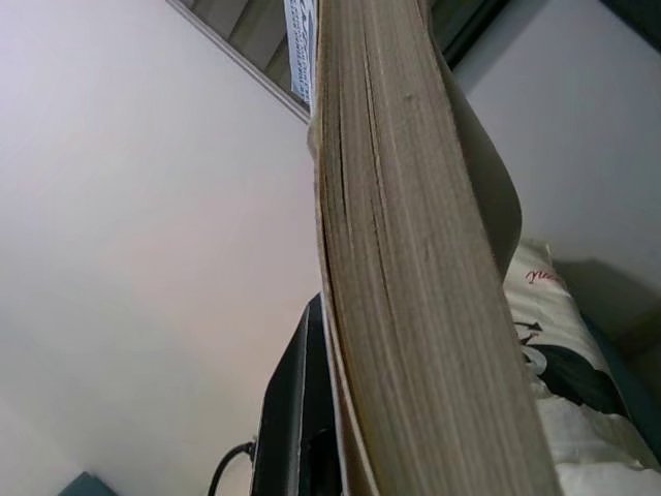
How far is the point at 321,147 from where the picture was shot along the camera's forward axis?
79mm

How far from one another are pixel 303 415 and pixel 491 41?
96.5 cm

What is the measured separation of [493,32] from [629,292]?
63.5 cm

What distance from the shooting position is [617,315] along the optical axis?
916 millimetres

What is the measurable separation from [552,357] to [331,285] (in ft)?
1.896

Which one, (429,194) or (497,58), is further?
(497,58)

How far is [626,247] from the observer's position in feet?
2.912

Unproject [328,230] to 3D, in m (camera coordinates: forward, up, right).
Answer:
(0.074, 0.002, 0.000)

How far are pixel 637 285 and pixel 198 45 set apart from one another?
1095 millimetres

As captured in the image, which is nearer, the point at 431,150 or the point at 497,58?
the point at 431,150

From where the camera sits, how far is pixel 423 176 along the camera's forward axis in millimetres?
75

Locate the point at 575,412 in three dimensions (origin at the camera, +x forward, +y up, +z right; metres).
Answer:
(0.454, -0.188, 0.274)

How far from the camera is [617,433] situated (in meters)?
0.450

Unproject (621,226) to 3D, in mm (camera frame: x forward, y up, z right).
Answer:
(882, 33, 630)

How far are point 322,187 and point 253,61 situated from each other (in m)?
0.914

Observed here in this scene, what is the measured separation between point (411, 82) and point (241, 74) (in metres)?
0.914

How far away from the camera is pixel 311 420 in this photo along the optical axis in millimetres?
70

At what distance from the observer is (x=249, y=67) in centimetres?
89.7

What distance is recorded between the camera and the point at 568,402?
47.0cm

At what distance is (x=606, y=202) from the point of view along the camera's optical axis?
88.0 centimetres
